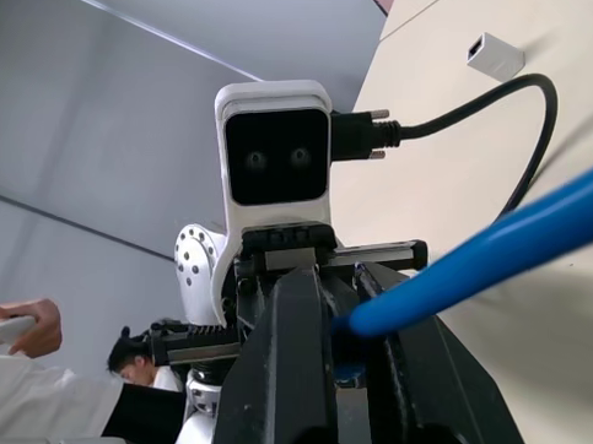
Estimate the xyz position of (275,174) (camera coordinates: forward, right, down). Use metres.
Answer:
(0.195, -0.008, -0.019)

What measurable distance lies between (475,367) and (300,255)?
0.120 metres

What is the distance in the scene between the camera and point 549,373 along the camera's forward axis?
0.758 ft

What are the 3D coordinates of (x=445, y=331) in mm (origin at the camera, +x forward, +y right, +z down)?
(70, 21, 16)

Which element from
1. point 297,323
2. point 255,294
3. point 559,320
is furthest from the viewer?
point 559,320

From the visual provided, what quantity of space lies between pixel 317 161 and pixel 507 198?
0.525 feet

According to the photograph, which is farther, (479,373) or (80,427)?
(80,427)

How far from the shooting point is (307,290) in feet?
0.254

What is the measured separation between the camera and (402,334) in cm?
6.8

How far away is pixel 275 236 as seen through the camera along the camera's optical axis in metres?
0.191

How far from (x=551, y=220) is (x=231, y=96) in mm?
149

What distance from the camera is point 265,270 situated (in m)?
0.180

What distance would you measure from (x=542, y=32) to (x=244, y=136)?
0.859 feet

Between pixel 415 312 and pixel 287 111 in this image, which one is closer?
pixel 415 312

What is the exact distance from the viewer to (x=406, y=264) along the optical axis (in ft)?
0.653

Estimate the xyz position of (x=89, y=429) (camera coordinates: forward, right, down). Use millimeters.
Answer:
(821, -362, 364)

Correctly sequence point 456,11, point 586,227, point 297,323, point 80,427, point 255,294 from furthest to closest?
point 80,427 > point 456,11 > point 255,294 > point 297,323 > point 586,227

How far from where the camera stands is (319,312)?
0.072 metres

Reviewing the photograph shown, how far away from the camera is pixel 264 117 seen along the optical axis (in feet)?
0.602

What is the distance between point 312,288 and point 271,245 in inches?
4.33

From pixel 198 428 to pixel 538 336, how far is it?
0.760 ft

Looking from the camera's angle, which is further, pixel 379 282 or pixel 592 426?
pixel 592 426

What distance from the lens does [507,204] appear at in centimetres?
29.3
